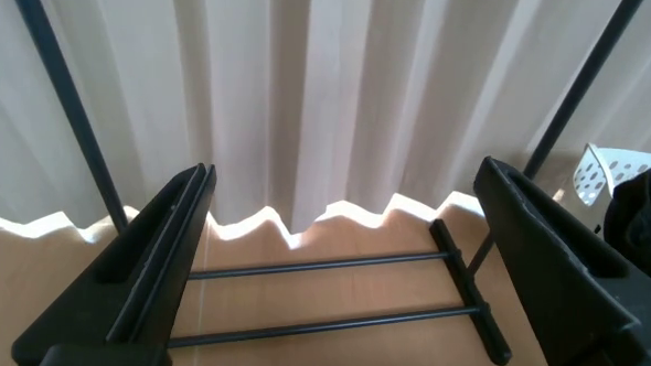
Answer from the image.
more distant: point [338, 6] or point [612, 103]: Point [612, 103]
camera range to point [86, 97]: 749 millimetres
distance between point [612, 103] and point [338, 6]: 780 millimetres
range to point [565, 90]: 874 millimetres
